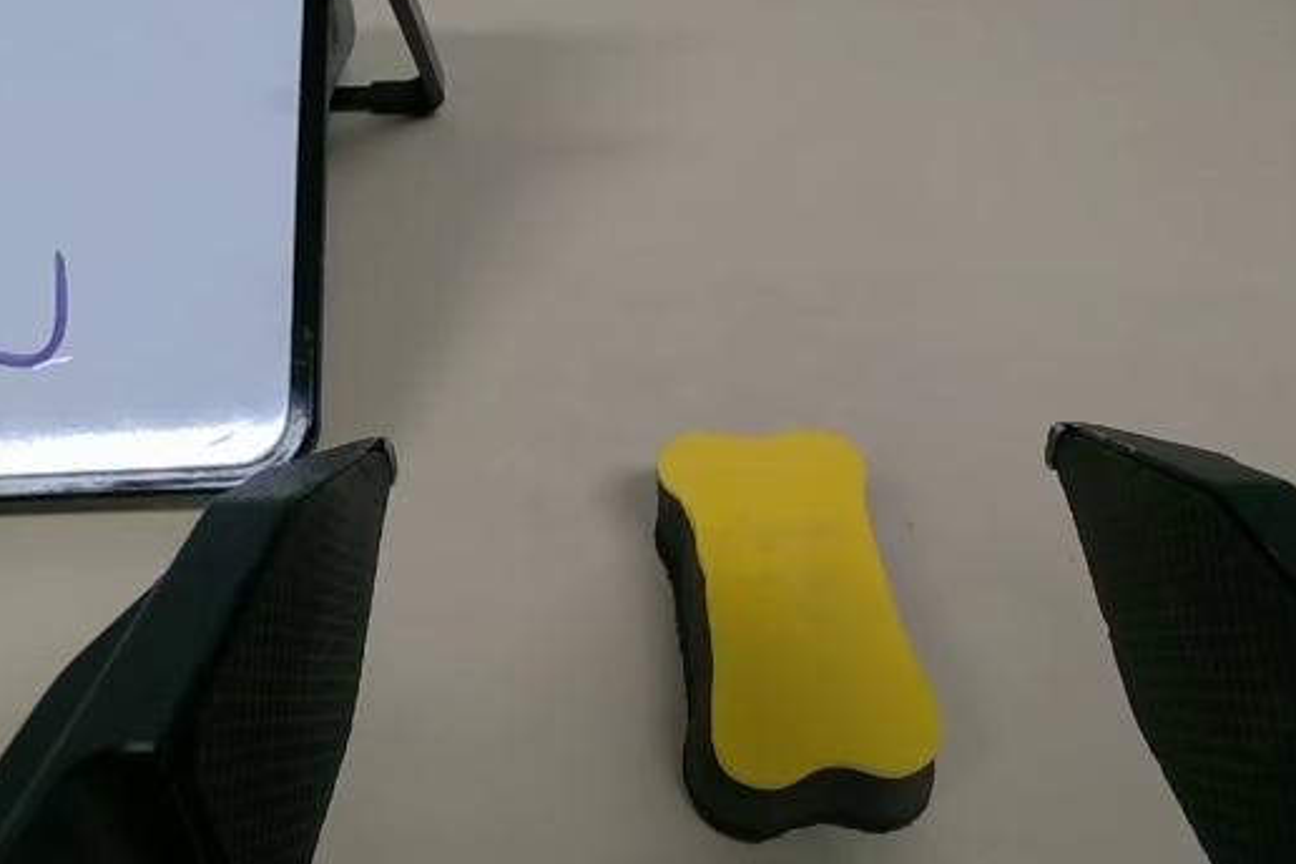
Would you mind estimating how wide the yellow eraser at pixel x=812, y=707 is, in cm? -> ~3.6 centimetres
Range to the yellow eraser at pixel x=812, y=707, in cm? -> ~14.9 centimetres
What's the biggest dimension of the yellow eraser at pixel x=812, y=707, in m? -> ~0.069 metres
